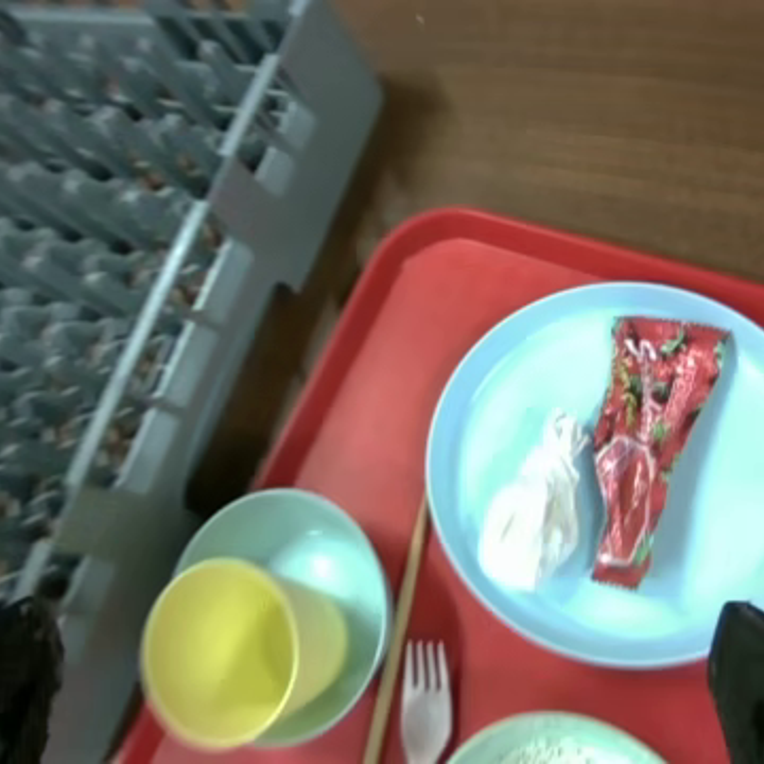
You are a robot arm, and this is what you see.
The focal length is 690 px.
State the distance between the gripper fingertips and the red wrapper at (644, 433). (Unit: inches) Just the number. 10.6
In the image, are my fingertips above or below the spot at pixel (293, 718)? above
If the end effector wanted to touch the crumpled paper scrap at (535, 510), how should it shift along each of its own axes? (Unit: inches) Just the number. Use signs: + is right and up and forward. (2.9, -5.1, 8.3)
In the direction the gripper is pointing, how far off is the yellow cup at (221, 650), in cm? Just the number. 16.4
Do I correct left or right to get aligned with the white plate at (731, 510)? right
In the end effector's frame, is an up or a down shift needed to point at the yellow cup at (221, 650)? down
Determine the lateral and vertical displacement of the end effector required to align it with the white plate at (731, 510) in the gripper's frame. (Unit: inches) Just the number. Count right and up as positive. (6.3, -4.5)
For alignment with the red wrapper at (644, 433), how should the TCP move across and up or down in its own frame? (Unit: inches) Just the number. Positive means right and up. (4.9, -3.6)
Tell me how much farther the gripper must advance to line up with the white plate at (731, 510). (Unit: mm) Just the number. 193
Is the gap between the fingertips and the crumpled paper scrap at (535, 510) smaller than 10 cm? no
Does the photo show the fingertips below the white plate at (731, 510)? yes
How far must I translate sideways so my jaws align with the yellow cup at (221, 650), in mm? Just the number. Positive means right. -76
